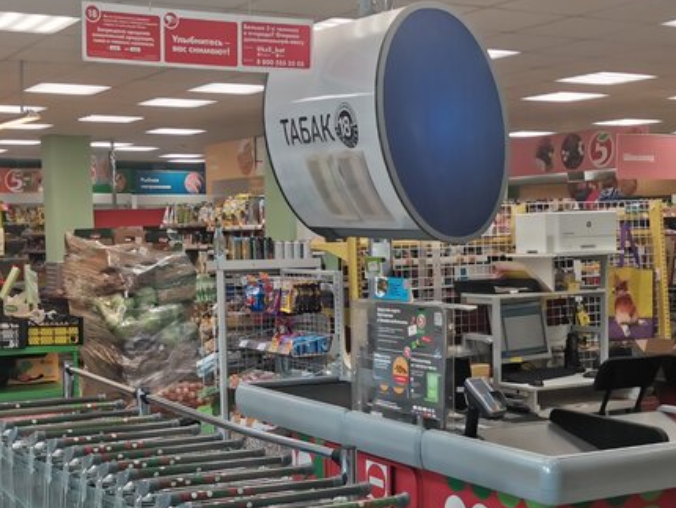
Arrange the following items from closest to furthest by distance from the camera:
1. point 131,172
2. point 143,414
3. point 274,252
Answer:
point 143,414 < point 274,252 < point 131,172

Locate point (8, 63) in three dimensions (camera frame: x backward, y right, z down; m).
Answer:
(-11.11, -3.03, -1.73)

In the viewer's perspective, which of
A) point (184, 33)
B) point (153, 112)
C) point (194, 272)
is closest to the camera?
point (184, 33)

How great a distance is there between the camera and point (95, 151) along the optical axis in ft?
66.7

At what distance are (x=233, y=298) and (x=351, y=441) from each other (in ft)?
9.46

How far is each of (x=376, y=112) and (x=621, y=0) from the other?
19.2 ft

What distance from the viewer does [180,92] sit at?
43.6 ft

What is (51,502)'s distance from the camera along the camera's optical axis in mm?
4179

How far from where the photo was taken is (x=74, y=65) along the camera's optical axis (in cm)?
1139

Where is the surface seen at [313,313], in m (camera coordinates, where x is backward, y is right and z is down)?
(-7.08, -0.15, 0.36)

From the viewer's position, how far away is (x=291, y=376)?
631 cm

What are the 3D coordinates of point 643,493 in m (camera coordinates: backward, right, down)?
(-4.21, 1.10, 0.86)

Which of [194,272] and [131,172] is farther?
[131,172]

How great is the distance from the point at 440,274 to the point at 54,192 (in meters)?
12.2

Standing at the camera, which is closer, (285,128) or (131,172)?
(285,128)

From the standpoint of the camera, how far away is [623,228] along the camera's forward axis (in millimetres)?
8783

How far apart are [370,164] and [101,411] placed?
2.31 m

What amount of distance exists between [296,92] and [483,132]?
0.58 m

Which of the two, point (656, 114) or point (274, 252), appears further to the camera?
point (656, 114)

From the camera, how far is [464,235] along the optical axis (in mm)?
3604

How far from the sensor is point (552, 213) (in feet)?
23.3

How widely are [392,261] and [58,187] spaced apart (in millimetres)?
11992

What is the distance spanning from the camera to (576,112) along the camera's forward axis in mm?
16223
